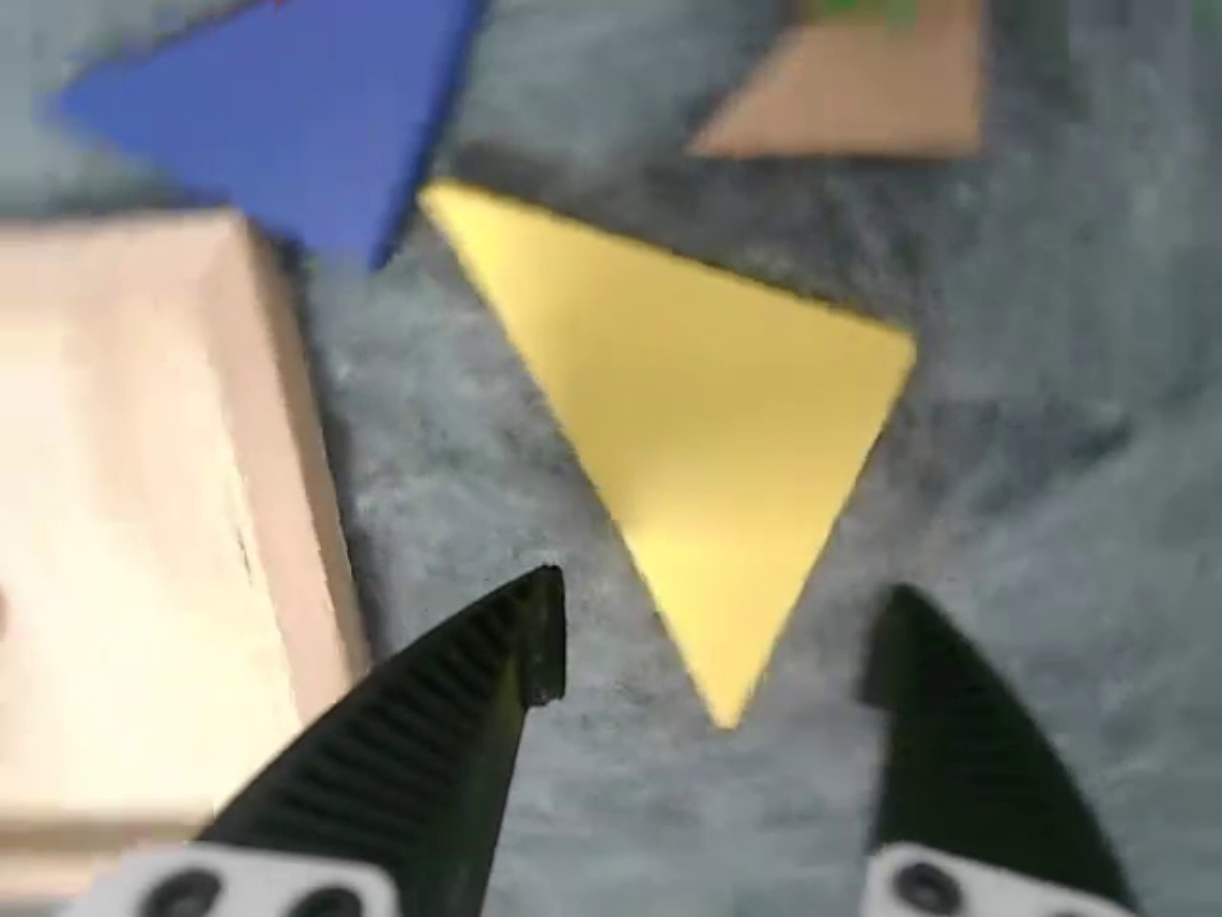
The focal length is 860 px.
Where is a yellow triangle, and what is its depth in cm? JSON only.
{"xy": [709, 419], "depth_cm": 12.4}
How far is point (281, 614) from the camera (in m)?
0.14
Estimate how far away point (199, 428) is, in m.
0.13
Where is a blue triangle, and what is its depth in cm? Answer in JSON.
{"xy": [285, 107], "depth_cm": 10.9}
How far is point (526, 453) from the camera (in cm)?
13.5
